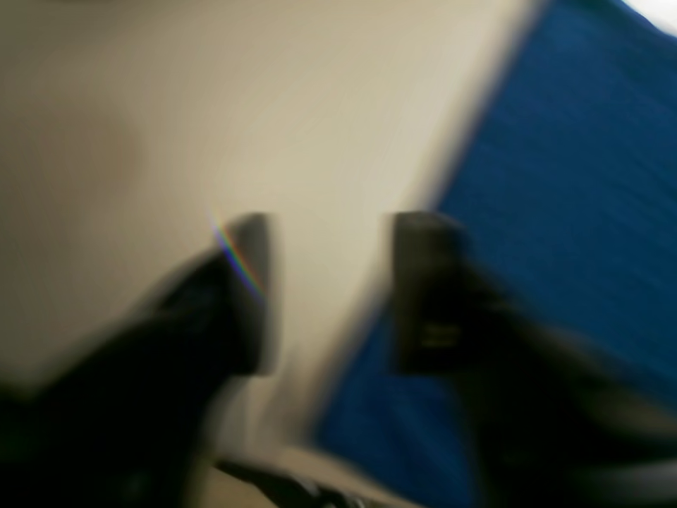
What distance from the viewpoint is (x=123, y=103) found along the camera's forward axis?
22.5 cm

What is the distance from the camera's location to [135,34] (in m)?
0.236

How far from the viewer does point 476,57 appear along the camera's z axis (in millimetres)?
258

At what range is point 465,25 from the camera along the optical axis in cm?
26.2

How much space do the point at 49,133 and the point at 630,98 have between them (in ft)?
1.227

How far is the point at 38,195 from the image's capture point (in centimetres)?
20.8

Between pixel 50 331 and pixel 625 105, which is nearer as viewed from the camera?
pixel 50 331

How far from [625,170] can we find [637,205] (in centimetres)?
2.5

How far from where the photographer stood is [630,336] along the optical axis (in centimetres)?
23.3

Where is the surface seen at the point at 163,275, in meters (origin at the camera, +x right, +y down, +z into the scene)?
(-0.094, 0.012, 0.206)

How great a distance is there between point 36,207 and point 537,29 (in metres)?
0.337

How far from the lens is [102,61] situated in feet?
0.753

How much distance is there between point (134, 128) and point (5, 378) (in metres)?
0.147

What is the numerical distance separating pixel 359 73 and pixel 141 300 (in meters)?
0.188

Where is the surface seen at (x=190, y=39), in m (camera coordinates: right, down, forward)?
(-0.092, -0.133, 0.239)

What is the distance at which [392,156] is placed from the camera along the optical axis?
237mm

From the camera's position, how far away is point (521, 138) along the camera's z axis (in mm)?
250

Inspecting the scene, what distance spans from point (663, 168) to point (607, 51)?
9.2cm

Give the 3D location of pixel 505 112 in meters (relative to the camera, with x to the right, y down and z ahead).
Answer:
(0.110, -0.093, 0.252)
